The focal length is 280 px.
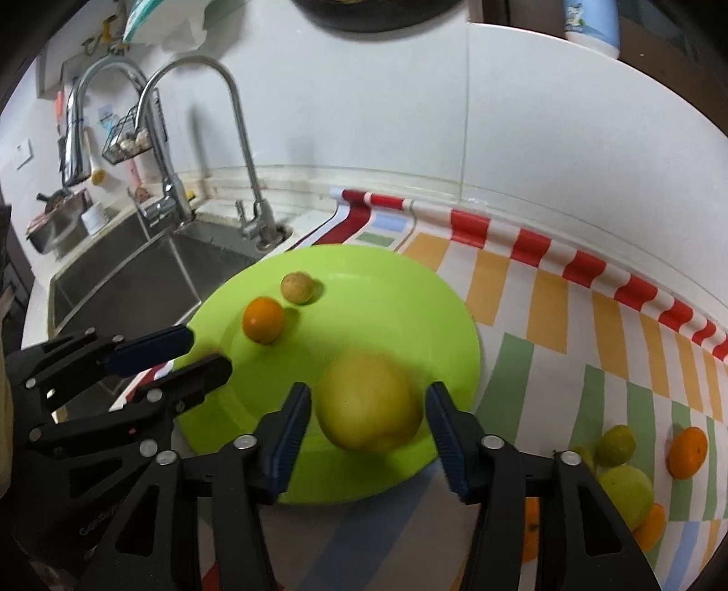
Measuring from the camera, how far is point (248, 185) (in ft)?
1.371

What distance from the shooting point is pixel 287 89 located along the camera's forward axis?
0.900 feet

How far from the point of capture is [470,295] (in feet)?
0.773

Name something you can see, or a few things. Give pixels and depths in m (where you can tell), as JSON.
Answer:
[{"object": "blurred large yellow fruit", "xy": [369, 403]}, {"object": "lime-green plate", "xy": [387, 296], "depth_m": 0.227}, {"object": "small yellow-brown fruit", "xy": [297, 287], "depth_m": 0.214}, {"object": "mat", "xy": [523, 282], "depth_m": 0.244}]

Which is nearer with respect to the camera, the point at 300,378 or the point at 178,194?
the point at 300,378

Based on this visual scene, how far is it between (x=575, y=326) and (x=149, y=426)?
0.297 m

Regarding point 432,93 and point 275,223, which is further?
point 275,223

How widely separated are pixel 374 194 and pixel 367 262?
11.0 centimetres

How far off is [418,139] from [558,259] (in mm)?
195

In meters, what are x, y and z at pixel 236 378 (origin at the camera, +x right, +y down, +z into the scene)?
(-0.093, 0.047, 0.180)

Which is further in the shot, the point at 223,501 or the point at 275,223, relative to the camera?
the point at 275,223

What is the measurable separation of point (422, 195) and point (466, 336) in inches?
7.28

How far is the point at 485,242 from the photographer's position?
0.914ft

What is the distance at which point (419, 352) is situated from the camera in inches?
7.41

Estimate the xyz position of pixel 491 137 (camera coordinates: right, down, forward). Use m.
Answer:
(0.122, -0.173, 0.218)

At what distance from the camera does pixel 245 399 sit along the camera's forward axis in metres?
0.169

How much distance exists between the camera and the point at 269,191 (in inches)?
15.81

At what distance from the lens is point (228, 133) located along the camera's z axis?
0.373 m
